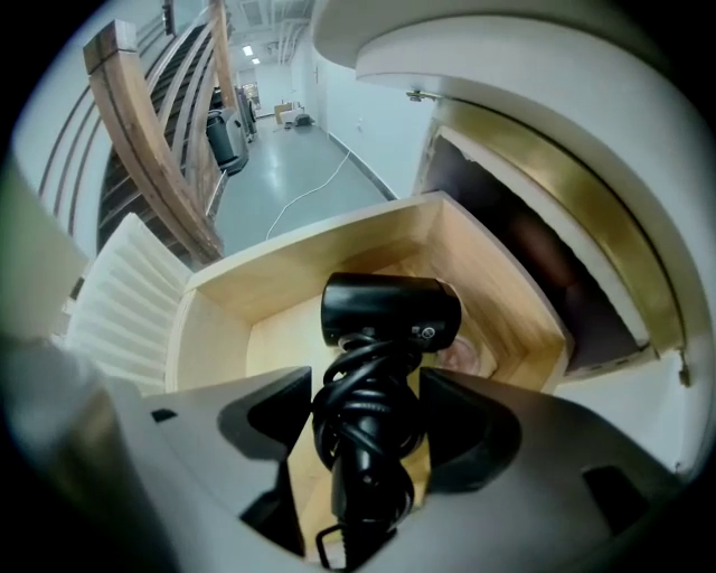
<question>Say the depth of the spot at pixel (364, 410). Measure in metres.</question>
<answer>0.090m</answer>
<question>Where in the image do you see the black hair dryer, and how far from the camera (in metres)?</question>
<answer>(385, 320), 0.127m</answer>
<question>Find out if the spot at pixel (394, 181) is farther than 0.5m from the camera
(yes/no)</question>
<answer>yes</answer>
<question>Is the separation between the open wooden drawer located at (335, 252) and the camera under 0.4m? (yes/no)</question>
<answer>yes</answer>
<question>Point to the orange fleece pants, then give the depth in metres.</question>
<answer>not in frame</answer>
